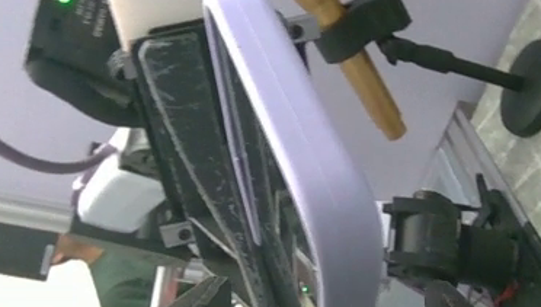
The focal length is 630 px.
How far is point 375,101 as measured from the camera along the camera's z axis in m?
0.672

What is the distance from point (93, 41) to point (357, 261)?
248 mm

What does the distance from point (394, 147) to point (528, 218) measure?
11.84 inches

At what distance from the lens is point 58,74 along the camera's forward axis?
328mm

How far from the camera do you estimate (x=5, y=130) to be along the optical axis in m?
0.872

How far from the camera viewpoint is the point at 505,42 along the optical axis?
81.9 centimetres

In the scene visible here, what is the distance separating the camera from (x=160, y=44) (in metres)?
0.242

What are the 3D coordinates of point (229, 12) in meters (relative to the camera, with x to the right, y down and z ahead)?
(-0.008, -0.027, 0.127)

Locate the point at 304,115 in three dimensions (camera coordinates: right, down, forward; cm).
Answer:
(0.6, -0.6, 11.1)

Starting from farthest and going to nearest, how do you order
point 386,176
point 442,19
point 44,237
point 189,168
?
point 44,237 → point 386,176 → point 442,19 → point 189,168

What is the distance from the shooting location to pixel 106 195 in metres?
0.539

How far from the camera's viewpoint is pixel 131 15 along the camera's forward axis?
0.256 m

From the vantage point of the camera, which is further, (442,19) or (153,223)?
(442,19)

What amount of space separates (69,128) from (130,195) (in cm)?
37.8

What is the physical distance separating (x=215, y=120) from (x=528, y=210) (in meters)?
0.494

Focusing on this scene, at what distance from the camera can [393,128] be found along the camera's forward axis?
69.0 centimetres

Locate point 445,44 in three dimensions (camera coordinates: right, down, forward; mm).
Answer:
(231, -143, 821)

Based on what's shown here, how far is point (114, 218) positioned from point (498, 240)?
0.373 m

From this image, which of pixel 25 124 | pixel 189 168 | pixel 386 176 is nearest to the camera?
pixel 189 168

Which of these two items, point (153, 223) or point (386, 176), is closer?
point (153, 223)

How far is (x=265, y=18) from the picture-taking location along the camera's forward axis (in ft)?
0.413

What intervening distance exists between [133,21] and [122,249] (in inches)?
15.15

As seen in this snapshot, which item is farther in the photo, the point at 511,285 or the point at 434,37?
the point at 434,37
